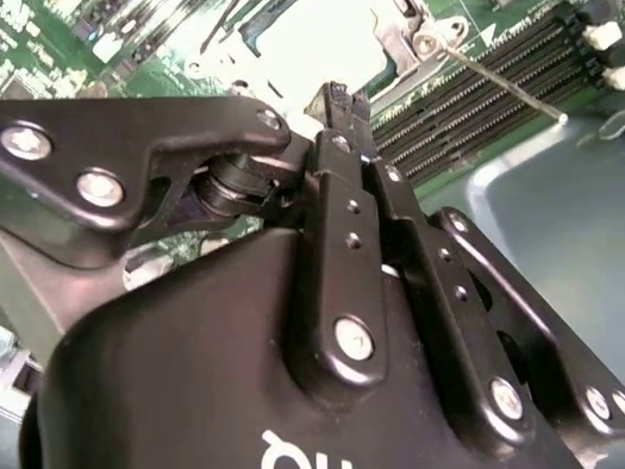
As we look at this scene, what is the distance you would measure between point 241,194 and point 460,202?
136mm

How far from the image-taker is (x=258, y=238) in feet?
0.291

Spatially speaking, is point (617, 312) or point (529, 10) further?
point (529, 10)

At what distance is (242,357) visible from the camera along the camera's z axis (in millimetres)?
66

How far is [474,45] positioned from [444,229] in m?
0.104

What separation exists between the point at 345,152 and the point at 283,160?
18mm

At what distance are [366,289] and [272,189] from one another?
0.049m

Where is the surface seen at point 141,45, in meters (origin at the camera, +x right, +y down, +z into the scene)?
(-0.071, -0.078, 0.190)

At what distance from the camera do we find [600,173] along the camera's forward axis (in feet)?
0.601

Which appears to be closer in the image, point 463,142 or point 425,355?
point 425,355

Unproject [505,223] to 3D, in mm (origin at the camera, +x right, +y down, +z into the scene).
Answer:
(81, -5, 200)

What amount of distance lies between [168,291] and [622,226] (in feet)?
0.522

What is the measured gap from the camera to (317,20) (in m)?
0.179

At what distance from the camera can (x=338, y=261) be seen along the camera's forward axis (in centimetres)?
8.3

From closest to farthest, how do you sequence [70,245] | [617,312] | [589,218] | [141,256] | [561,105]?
1. [70,245]
2. [617,312]
3. [589,218]
4. [561,105]
5. [141,256]

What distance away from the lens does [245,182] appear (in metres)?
0.115

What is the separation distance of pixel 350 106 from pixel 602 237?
0.099 meters

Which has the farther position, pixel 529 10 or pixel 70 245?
pixel 529 10

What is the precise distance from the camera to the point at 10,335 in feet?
0.633

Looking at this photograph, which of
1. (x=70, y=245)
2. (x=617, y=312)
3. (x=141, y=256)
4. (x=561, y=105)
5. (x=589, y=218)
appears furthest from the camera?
(x=141, y=256)

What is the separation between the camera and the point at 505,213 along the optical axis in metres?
0.203

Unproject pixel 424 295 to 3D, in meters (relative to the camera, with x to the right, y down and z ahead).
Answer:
(0.022, 0.012, 0.093)

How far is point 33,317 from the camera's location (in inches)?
2.72
